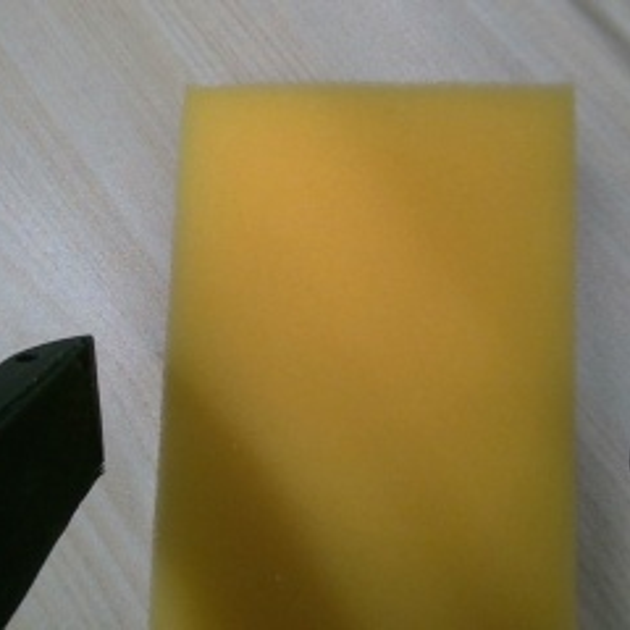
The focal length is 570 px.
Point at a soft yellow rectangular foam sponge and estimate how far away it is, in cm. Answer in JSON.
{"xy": [366, 465], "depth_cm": 9.3}
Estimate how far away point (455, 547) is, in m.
0.091
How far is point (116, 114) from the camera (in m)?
0.136
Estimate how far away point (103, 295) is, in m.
0.133
